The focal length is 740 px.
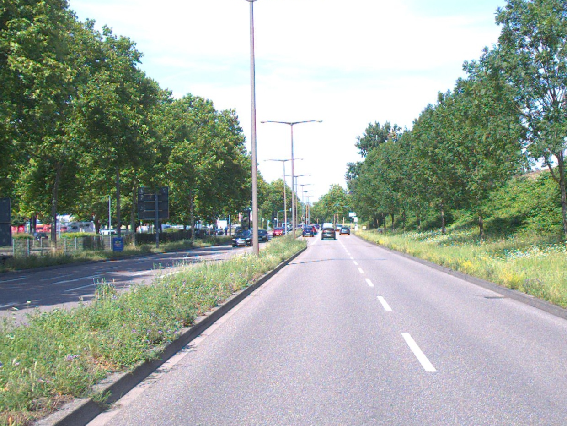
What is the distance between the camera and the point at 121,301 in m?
11.0

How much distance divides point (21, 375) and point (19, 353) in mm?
773

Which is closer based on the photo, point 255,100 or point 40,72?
point 40,72

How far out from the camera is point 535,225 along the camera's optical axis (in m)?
37.0

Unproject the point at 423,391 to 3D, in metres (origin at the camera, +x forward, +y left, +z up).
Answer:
(7.03, -1.35, -1.64)

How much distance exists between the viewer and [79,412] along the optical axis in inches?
228

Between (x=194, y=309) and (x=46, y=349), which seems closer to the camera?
(x=46, y=349)

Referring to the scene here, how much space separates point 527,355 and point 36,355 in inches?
216

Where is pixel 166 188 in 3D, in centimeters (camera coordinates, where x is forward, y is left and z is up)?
(6448, 994, 198)

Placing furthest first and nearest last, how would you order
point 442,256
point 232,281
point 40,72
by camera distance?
point 442,256
point 40,72
point 232,281

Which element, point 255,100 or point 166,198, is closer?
point 255,100

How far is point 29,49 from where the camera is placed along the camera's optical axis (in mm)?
24740

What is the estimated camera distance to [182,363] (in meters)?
8.51

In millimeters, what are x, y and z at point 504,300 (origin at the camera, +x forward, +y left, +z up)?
(15475, -4736, -1796)

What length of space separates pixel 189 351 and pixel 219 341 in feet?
3.01

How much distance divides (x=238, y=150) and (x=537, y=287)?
66.5m

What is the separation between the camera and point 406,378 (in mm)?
7413

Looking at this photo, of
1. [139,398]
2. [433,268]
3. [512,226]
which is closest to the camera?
[139,398]

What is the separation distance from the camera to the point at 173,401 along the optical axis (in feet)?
21.6

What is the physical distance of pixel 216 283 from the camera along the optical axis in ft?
50.6

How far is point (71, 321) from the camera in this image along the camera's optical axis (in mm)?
8845

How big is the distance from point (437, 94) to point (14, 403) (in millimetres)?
36501

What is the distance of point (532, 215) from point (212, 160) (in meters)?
40.8
